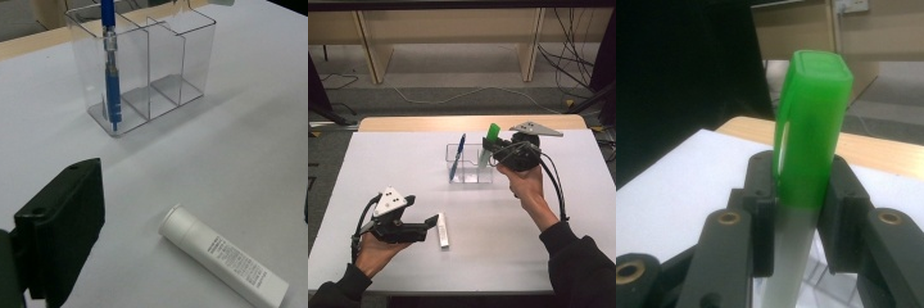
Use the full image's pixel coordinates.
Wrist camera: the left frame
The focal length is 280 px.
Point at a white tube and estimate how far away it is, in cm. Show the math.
Location: (222, 263)
Edges: (213, 274), (233, 245)
Span in the image = sqrt((233 - 213)^2 + (274 - 245)^2) = 35 px
Real span ≈ 2.2 cm
Distance = focal length * real span / span in the image = 280 * 2.2 / 35 = 17.6 cm
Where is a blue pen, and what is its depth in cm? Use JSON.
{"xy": [110, 70], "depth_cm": 22.1}
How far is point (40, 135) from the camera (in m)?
0.268
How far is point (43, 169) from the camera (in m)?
0.240
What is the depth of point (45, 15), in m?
1.805
